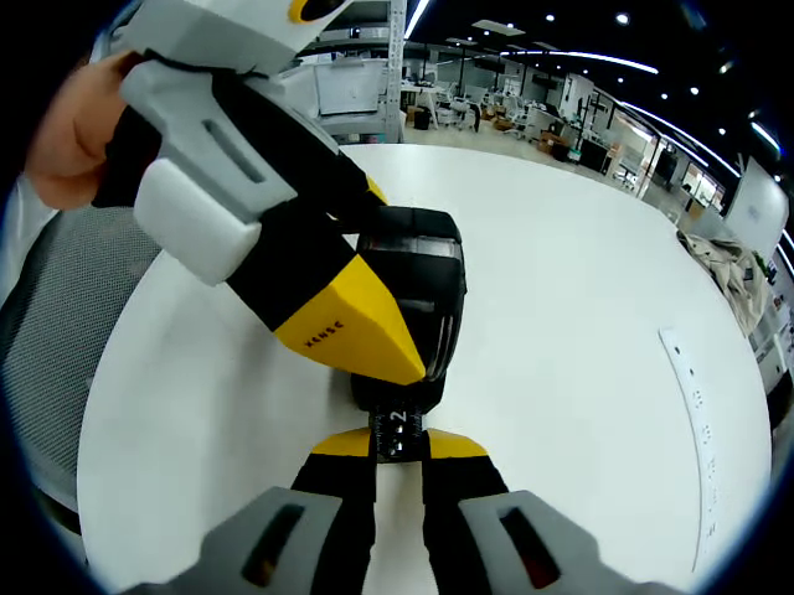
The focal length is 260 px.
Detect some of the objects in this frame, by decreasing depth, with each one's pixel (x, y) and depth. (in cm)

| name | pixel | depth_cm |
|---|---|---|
| cardboard box | [500, 123] | 370.7 |
| white office chair | [516, 113] | 357.7 |
| white office chair | [464, 118] | 352.2 |
| white office chair | [446, 117] | 349.0 |
| cardboard box | [547, 140] | 320.8 |

